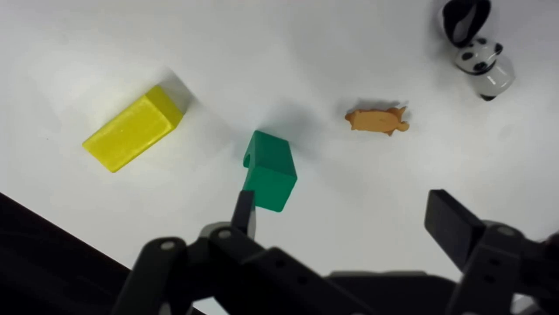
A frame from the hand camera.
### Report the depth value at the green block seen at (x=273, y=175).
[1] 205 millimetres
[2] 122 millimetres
1

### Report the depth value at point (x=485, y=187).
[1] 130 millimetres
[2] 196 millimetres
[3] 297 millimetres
3

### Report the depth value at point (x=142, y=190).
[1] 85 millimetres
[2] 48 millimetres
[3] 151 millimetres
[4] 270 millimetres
4

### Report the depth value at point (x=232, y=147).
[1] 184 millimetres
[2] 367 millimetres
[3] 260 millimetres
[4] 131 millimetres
3

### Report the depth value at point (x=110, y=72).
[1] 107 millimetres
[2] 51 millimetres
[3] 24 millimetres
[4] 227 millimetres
4

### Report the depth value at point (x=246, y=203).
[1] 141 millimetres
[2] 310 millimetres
1

